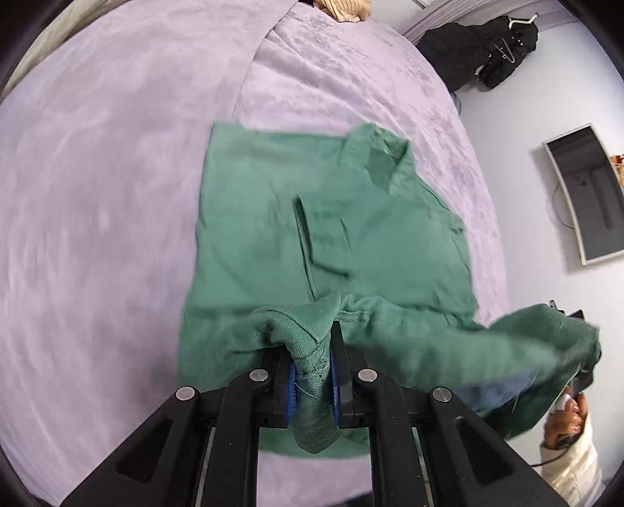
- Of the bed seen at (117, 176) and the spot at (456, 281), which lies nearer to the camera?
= bed seen at (117, 176)
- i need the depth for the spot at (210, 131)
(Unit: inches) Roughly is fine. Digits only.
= 10
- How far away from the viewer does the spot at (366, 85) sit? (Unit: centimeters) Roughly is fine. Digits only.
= 43
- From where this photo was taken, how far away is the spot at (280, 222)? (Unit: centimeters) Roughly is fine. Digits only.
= 27
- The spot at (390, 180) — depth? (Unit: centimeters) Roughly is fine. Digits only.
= 38
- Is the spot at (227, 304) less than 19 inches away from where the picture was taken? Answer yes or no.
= Yes.
